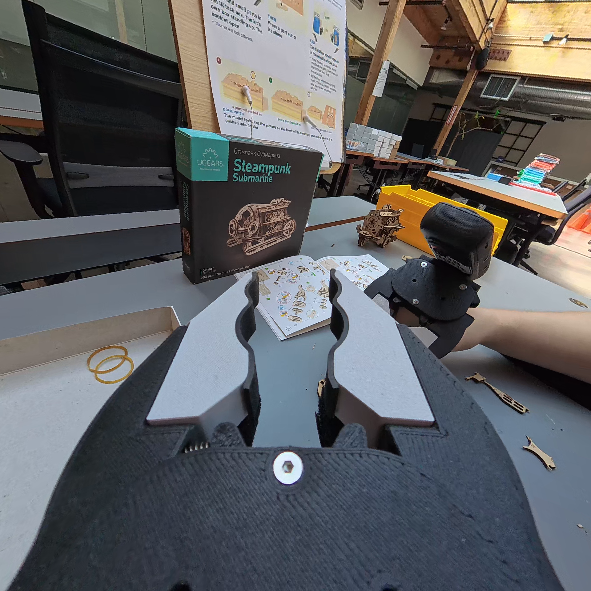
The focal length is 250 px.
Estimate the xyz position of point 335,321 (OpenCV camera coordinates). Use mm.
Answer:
(17, 11, 106)

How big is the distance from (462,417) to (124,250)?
1.382 feet

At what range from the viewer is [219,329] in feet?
0.302

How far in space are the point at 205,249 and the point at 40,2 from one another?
3.972 meters

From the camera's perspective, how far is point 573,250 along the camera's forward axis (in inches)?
178.64

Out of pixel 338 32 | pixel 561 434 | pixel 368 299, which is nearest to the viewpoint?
pixel 368 299

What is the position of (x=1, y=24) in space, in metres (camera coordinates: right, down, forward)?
(-2.635, -2.428, 2.219)

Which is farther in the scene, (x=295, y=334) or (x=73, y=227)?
(x=73, y=227)

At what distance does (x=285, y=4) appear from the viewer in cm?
36.1

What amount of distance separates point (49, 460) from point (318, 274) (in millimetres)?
327

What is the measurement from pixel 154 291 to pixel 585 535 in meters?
0.453

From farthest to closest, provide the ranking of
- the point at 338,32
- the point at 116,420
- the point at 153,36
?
the point at 153,36, the point at 338,32, the point at 116,420

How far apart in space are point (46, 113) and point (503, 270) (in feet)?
4.578

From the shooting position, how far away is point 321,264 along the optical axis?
0.443m

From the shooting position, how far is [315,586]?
3.7 cm

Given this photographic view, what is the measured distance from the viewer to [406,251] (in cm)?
59.4

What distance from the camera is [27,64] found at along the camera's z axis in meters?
2.425

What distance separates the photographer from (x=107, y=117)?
86.2 centimetres

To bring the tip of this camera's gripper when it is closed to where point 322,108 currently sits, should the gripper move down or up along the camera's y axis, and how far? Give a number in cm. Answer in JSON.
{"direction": "up", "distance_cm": 33.5}

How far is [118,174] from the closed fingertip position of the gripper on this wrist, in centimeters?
121.5

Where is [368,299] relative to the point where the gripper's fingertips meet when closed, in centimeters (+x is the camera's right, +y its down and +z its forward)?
(3.2, 1.6, -4.6)

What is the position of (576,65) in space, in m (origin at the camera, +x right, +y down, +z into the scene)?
(5.403, -4.431, 4.775)

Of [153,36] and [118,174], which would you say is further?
[153,36]

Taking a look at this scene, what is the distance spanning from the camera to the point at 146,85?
2.739ft

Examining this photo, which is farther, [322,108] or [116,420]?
[322,108]

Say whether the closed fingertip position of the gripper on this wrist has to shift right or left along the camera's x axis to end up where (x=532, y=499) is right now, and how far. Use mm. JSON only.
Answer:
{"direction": "right", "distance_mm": 196}

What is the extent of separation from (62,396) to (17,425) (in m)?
0.026
